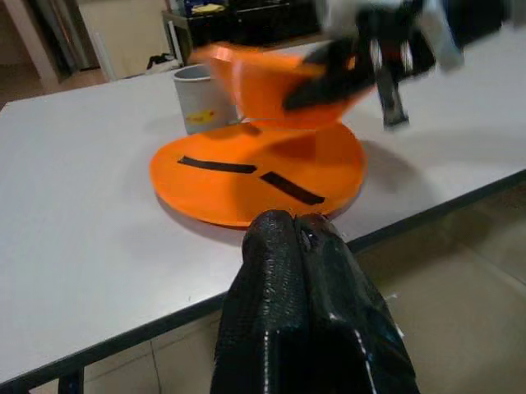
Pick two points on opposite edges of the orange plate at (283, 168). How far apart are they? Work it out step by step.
Actual span ≈ 21.2 cm
Endpoints: (155, 188), (364, 157)
Span in the image = √((364 - 155)² + (188 - 157)²) = 211 px
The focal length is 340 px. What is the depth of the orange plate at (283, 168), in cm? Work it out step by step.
Depth = focal length × actual span / span in the image = 340 × 21.2 / 211 = 34.2 cm
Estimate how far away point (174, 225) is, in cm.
30.0
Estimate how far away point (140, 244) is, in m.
0.285
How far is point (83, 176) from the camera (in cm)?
39.3
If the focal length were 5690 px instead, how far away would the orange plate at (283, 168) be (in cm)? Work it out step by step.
Depth = focal length × actual span / span in the image = 5690 × 21.2 / 211 = 571.7 cm
